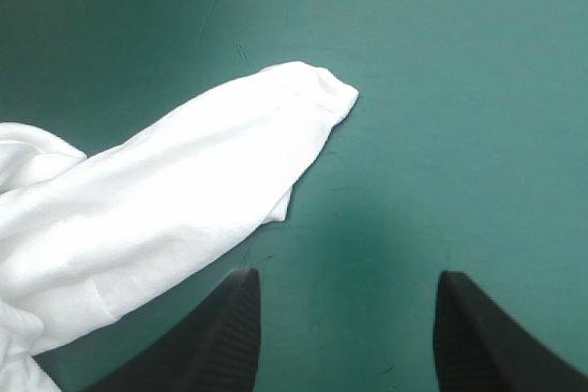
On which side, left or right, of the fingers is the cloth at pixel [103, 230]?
left

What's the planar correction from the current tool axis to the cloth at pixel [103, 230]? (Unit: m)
0.135 m left; 0.065 m down

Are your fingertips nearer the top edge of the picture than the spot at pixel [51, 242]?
no

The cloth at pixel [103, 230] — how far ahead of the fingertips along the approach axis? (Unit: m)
0.164 m

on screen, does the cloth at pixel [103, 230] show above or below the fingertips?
above

